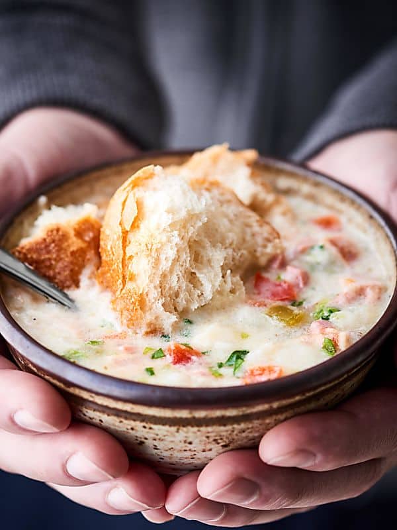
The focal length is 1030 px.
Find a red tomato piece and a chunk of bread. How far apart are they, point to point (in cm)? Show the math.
Red tomato piece: pixel (273, 289), depth ~ 34.9 cm
Chunk of bread: pixel (177, 248), depth ~ 33.9 cm
Gap across the image ~ 3.5 cm
Depth gap = 34.9 - 33.9 = 1.0 cm
Straight-line distance = sqrt(gap across the image**2 + depth gap**2) = sqrt(3.5**2 + 1.0**2) = 3.6 cm
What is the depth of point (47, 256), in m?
0.355
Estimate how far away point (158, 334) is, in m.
0.328
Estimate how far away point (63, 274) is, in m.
0.351
